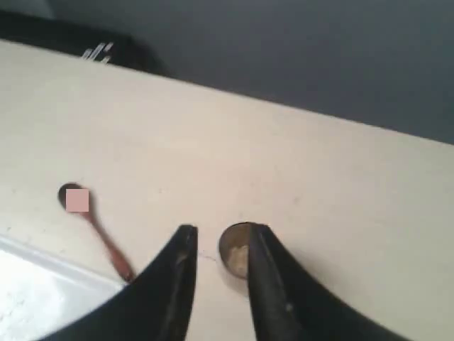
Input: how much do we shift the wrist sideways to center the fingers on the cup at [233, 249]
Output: 1.3 centimetres right
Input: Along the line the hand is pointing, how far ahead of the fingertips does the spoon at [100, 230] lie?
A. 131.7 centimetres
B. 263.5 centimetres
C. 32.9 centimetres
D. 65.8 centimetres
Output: C. 32.9 centimetres
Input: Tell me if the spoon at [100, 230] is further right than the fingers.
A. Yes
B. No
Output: B. No
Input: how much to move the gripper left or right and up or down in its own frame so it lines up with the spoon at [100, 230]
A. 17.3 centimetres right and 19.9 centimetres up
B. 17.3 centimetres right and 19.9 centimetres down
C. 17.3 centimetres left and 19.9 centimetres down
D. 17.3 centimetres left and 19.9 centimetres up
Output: C. 17.3 centimetres left and 19.9 centimetres down
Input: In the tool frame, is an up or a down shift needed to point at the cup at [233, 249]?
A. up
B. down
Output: B. down
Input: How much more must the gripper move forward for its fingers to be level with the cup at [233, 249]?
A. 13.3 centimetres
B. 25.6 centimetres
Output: B. 25.6 centimetres
